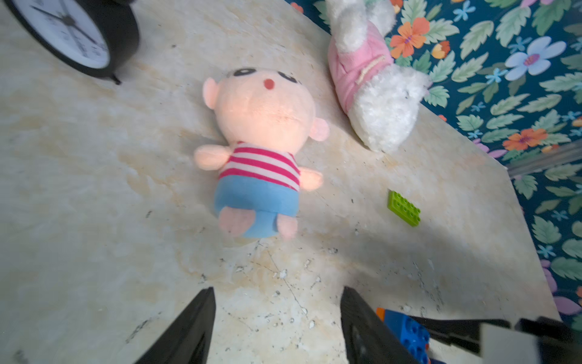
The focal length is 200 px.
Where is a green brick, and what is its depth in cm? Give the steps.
Location: (399, 205)
Endpoints: (388, 197), (419, 221)
Size in the image = √((419 - 388)² + (221 - 197)²) = 39 px
True size ≈ 6.9 cm
Distance = focal length · true size / size in the image = 200 · 6.9 / 39 = 35.4 cm
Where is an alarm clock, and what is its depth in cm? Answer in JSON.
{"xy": [88, 32], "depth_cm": 17.8}
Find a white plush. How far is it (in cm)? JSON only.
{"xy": [382, 114], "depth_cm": 28.5}
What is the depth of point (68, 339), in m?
0.146
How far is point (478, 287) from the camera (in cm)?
37.6
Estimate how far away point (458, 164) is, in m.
0.520
